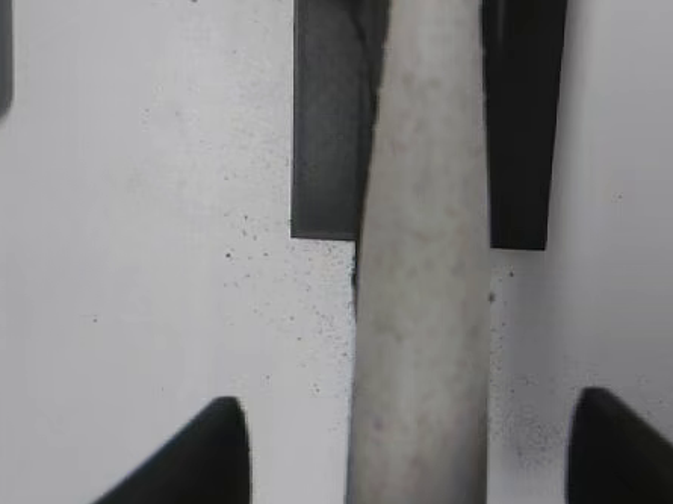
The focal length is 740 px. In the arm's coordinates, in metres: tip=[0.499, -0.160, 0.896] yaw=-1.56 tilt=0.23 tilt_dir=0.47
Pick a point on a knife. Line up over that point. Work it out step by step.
Knife: pixel (418, 342)
Going straight down, the gripper lands at: (413, 453)
Error right in the picture: about 0.002 m
Error up in the picture: about 0.026 m
Picture right, in the arm's axes = (cos(yaw), sin(yaw)) = (cos(-1.56), sin(-1.56)) = (0.011, -1.000)
Picture up, in the arm's axes = (-sin(yaw), cos(yaw)) = (1.000, 0.011)
Move = error right * picture right + error up * picture up = 0.002 * (0.011, -1.000) + 0.026 * (1.000, 0.011) = (0.026, -0.002) m
Target = tip + move = (0.499, -0.160) + (0.026, -0.002) = (0.525, -0.162) m
Length of the move = sqrt(0.026^2 + (-0.002)^2) = 0.026 m
Lined up before the move (within 0.02 m)? 0.026 >= 0.02, so no
